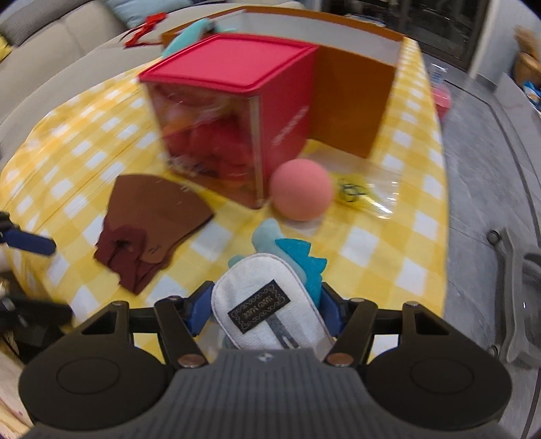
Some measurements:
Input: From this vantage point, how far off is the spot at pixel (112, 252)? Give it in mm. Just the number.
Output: 196
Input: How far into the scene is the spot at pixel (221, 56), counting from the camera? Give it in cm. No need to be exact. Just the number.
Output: 17
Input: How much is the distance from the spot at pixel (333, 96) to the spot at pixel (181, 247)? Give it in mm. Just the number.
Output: 198
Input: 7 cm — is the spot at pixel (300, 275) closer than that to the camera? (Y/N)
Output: N
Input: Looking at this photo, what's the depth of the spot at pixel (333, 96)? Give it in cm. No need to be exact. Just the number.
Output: 22
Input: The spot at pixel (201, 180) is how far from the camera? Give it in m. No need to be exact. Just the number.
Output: 0.23
